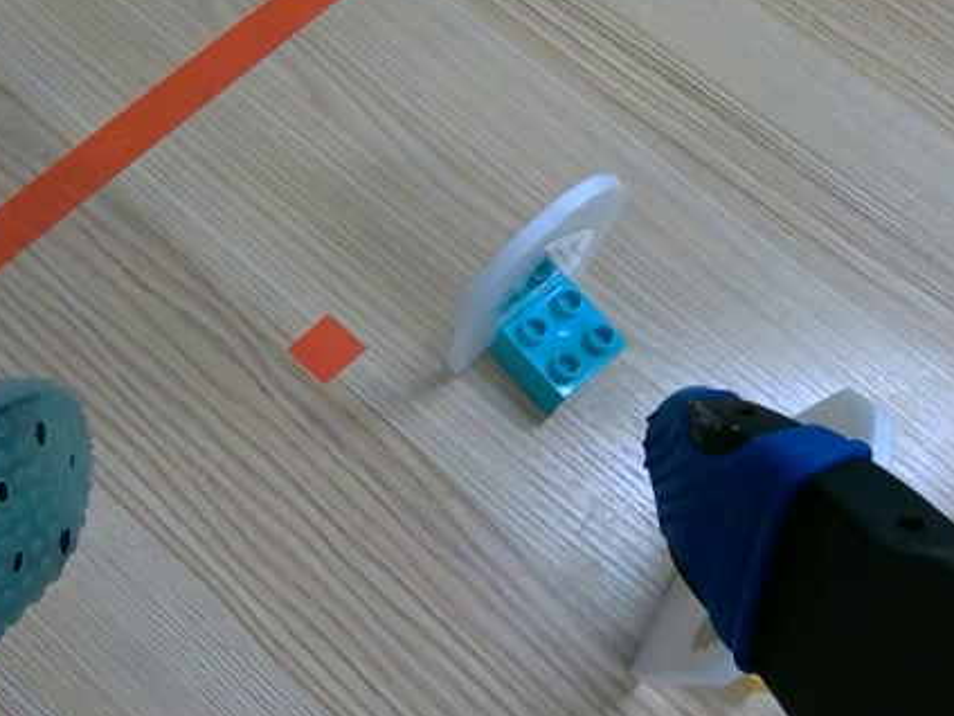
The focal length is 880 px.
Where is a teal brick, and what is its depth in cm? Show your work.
Location: (554, 343)
Opposite edges: (509, 370), (588, 300)
Size in pixels = sqrt((588 - 509)^2 + (370 - 300)^2) = 106 px
Actual size: about 3.6 cm
Depth = focal length * actual size / size in pixels = 880 * 3.6 / 106 = 29.9 cm
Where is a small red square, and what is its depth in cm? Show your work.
Location: (325, 350)
Opposite edges: (308, 368), (346, 330)
Size in pixels = sqrt((346 - 308)^2 + (368 - 330)^2) = 54 px
Actual size: about 1.9 cm
Depth = focal length * actual size / size in pixels = 880 * 1.9 / 54 = 31.0 cm
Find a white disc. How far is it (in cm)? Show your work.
Location: (568, 230)
Opposite edges: (456, 331), (623, 187)
Size in pixels = sqrt((623 - 456)^2 + (331 - 187)^2) = 221 px
Actual size: about 6.4 cm
Depth = focal length * actual size / size in pixels = 880 * 6.4 / 221 = 25.5 cm
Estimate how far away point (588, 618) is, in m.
0.287
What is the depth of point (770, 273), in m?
0.336
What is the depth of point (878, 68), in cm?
37.3
